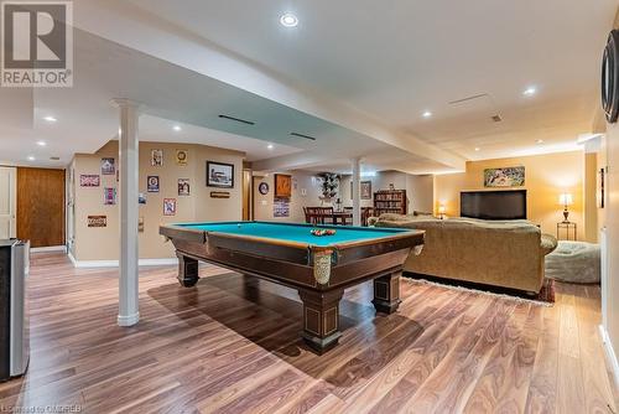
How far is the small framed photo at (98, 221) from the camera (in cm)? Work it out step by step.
Endpoints: (87, 221), (107, 221)
Physical span ≈ 39.0 cm
Span in the image = 107 - 87 = 20 px
Focal length ≈ 280 px
Depth = focal length · physical span / span in the image = 280 · 39.0 / 20 = 546.0 cm
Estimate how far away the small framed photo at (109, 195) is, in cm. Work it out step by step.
Endpoints: (110, 187), (110, 205)
Physical span ≈ 35.2 cm
Span in the image = 205 - 187 = 18 px
Depth = focal length · physical span / span in the image = 280 · 35.2 / 18 = 547.6 cm
